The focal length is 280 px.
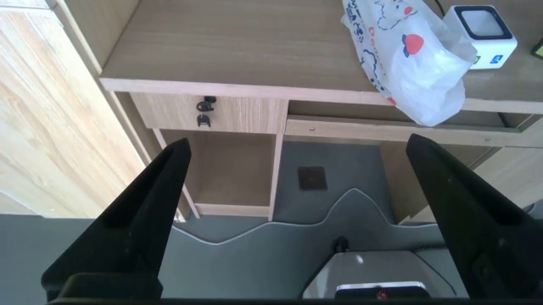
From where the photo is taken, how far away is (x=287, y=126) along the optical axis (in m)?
0.55

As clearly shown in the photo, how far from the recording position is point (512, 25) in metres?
0.61

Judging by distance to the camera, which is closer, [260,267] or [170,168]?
[170,168]

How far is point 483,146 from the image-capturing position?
2.087 ft

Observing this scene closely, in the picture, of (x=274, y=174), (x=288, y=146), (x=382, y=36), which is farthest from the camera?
(x=288, y=146)

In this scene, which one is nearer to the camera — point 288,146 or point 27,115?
point 27,115

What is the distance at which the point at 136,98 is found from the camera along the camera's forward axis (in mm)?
481

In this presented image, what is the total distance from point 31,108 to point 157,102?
230 millimetres

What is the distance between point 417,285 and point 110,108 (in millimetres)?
877

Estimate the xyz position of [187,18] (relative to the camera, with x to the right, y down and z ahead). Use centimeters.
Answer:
(-16.2, -27.3, 54.0)

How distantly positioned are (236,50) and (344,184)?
77.2cm

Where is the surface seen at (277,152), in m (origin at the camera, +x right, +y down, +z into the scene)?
(0.015, -0.012, 0.647)

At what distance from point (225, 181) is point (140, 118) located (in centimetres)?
44.0

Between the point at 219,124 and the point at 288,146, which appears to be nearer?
the point at 219,124

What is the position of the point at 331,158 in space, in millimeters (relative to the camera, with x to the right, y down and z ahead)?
(257, 3, 1175)

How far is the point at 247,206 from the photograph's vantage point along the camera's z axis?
0.91 metres

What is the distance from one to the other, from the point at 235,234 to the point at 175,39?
68.8 cm

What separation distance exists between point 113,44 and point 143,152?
0.23 metres

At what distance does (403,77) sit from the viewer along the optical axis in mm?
374

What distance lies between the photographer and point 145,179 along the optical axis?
98 mm

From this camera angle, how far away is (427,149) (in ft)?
0.37

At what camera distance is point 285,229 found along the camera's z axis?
39.36 inches

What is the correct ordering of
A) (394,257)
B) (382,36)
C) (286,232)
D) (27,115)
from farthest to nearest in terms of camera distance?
(286,232) → (394,257) → (27,115) → (382,36)
